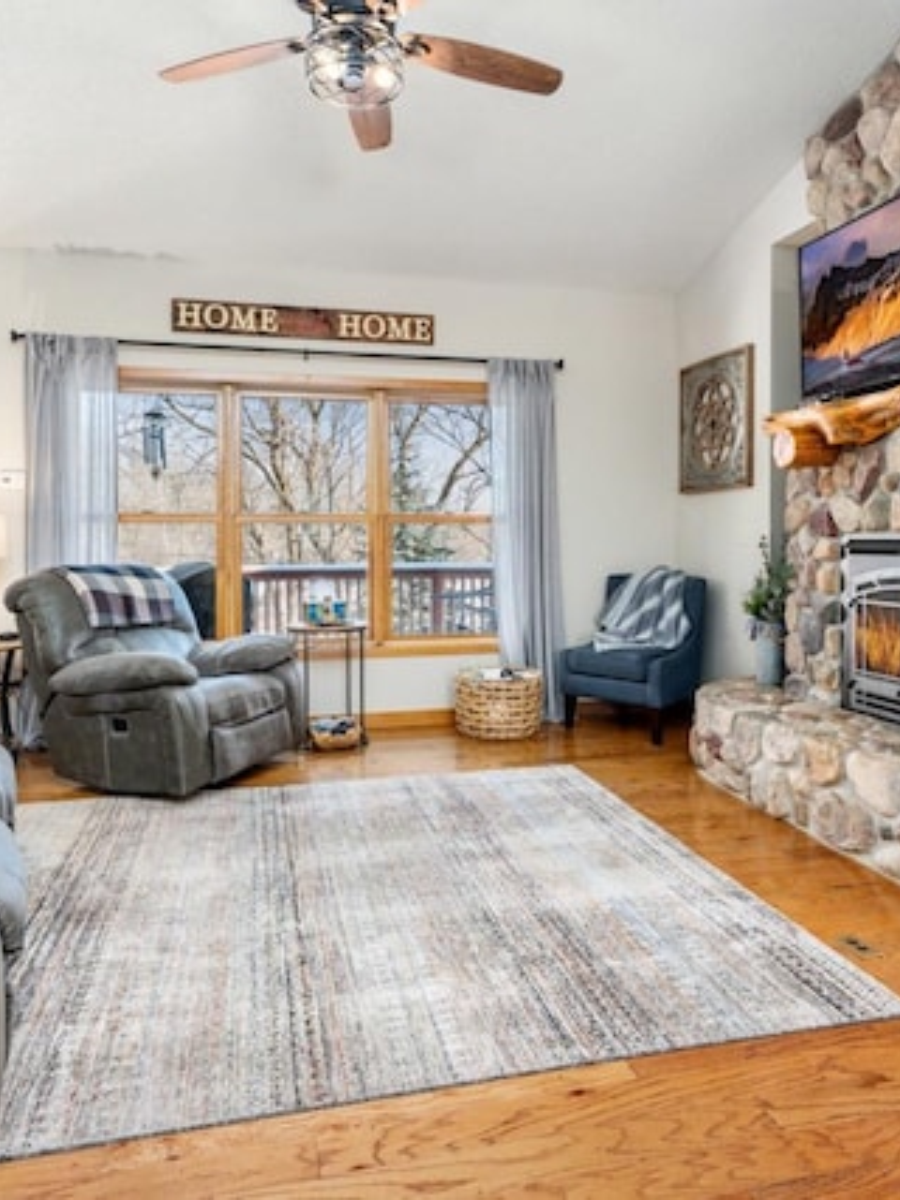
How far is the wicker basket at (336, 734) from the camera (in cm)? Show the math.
Edge pixels: (309, 735), (363, 732)
Actual span ≈ 28.2 cm
Span in pixels = √((363 - 309)² + (735 - 732)²) = 54 px
Focal length ≈ 910 px
Distance = focal length · actual span / span in pixels = 910 · 28.2 / 54 = 475.2 cm
